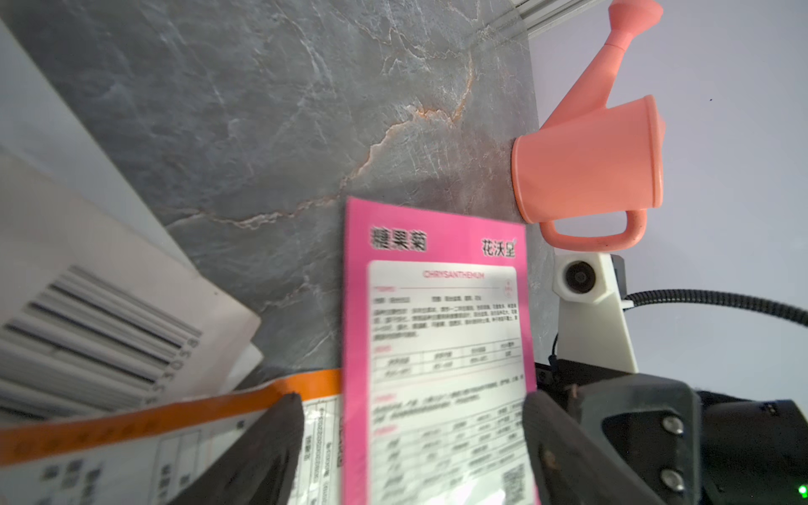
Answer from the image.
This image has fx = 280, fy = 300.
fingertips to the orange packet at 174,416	7 cm
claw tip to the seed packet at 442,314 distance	4 cm
